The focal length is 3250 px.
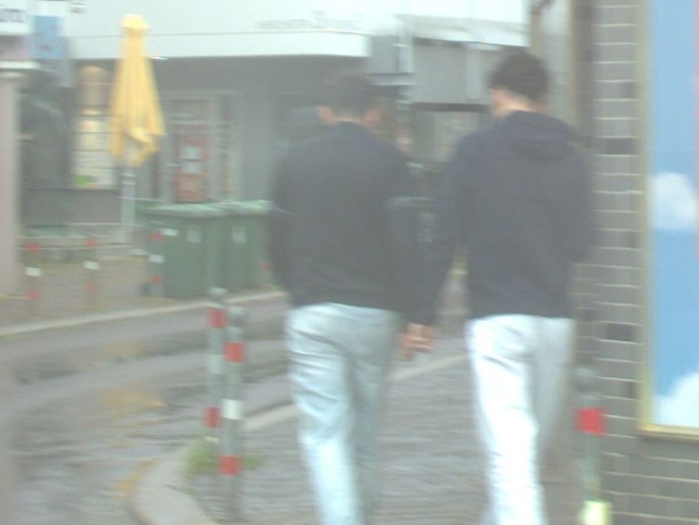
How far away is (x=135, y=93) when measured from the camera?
59.3 meters

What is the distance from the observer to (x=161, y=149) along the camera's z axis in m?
48.7

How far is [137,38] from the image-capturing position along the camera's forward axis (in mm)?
57574

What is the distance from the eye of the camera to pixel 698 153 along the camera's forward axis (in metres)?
11.2

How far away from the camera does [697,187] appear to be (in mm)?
11167

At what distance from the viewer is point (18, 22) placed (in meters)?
36.4

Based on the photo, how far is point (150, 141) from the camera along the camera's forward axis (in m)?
48.7

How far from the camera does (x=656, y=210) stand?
37.1ft
